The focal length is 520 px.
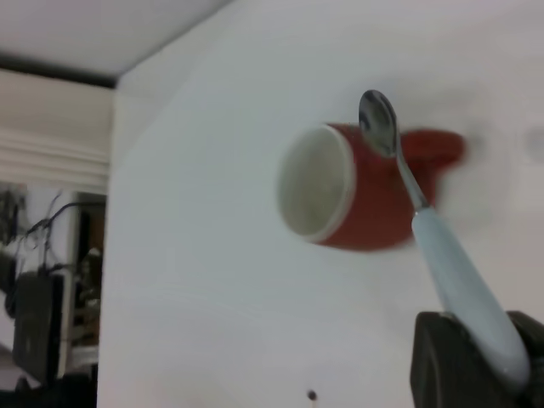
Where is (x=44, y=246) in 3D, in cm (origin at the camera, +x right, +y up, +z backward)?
(-58.3, -10.0, -136.3)

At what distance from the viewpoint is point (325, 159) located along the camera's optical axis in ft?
1.105

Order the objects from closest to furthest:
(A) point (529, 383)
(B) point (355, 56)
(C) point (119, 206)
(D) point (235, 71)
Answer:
(A) point (529, 383) < (B) point (355, 56) < (D) point (235, 71) < (C) point (119, 206)

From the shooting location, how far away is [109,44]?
2.390 ft

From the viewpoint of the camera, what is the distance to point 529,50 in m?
0.319

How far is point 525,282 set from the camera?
0.308m

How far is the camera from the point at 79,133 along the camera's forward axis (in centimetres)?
81.7

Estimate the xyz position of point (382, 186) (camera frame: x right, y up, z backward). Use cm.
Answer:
(7.1, 1.4, -31.9)

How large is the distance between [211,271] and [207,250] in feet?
0.085

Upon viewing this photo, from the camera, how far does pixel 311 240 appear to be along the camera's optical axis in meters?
0.333

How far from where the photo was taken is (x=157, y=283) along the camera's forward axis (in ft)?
2.250

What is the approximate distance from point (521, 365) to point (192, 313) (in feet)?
1.731

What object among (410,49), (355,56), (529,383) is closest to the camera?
(529,383)

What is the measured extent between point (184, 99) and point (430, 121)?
1.249 ft

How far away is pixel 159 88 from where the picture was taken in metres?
0.728

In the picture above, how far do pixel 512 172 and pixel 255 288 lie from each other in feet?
0.899

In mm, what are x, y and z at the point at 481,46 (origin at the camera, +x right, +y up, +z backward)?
(141, 107, -345)

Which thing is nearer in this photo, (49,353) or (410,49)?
(410,49)

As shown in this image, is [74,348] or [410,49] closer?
[410,49]

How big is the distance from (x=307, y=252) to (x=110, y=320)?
1.518ft

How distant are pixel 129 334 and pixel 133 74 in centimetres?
39.4

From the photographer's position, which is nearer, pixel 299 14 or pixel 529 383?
pixel 529 383

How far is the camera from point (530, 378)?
106mm
